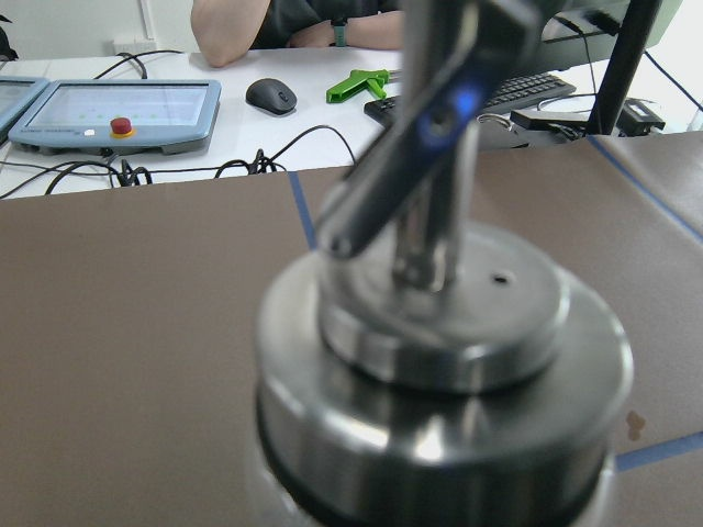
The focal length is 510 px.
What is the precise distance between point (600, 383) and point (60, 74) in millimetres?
1141

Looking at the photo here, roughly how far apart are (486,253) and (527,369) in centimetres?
3.3

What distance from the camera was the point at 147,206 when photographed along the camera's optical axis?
0.523 metres

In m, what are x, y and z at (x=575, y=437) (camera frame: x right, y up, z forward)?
(0.048, -0.038, 0.110)

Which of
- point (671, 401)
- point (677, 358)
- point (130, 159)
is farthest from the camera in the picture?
point (130, 159)

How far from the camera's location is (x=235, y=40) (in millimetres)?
1040

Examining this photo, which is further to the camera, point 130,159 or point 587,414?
point 130,159

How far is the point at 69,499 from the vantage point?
301 mm

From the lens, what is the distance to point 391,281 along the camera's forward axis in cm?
12.6

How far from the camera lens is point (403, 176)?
0.346 feet

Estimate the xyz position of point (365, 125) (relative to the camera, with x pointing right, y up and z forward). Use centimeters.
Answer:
(2.2, 24.1, 89.8)

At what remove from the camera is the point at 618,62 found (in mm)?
715

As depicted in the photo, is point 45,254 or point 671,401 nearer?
point 671,401

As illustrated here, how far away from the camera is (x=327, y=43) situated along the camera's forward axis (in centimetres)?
119.1

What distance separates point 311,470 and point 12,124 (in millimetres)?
907

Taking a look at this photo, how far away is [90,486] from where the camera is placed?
307 mm

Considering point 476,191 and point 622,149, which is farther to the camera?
point 622,149

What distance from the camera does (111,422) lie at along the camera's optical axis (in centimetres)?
34.0

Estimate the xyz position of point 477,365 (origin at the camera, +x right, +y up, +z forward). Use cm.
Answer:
(2.7, -2.2, 11.0)

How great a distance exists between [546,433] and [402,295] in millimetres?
43

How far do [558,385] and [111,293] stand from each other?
40.0 centimetres

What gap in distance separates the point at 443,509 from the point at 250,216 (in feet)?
1.437

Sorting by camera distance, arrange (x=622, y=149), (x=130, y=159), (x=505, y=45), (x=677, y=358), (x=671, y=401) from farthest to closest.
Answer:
(x=130, y=159) > (x=622, y=149) > (x=677, y=358) > (x=671, y=401) > (x=505, y=45)
